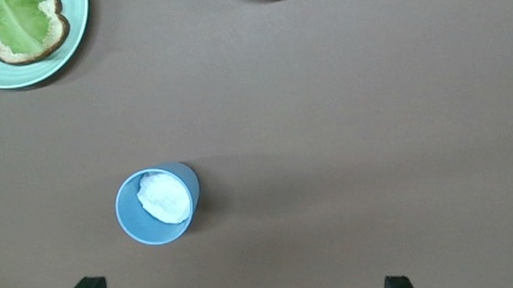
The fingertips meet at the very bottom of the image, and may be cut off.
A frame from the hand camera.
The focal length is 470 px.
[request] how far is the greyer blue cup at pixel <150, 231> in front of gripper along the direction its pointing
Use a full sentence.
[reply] Measured along the approach axis, the fingertips are short of the greyer blue cup at pixel <150, 231> by 0.333 m.
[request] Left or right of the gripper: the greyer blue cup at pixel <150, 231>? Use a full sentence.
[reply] The side of the gripper that the greyer blue cup at pixel <150, 231> is on is the left.
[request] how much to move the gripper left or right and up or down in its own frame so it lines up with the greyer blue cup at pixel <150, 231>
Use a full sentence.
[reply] To line the gripper up with the greyer blue cup at pixel <150, 231> in its own frame, it should move 0.127 m to the left and 0.099 m down.
